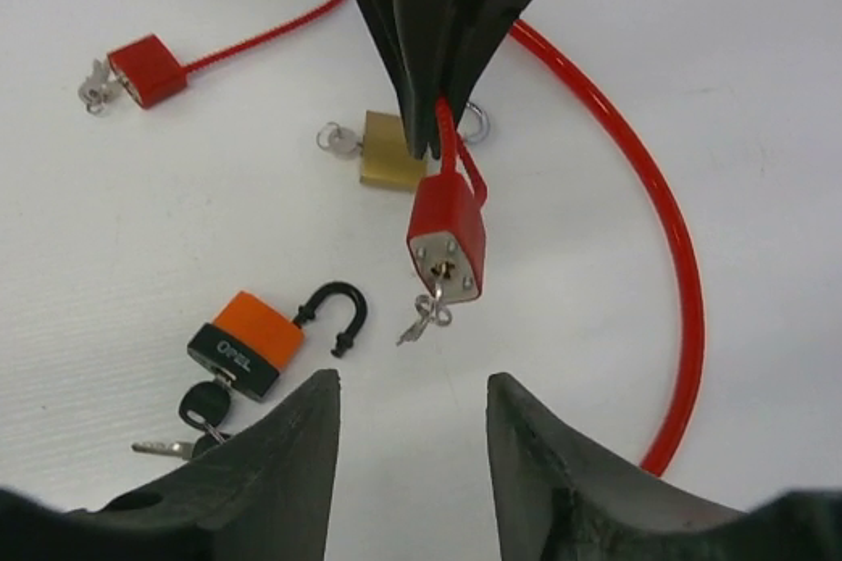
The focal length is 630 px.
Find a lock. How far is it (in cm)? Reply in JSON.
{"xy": [245, 347], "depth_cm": 31.3}
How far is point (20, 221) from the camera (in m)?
0.333
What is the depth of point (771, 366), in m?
0.406
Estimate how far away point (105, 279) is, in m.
0.333
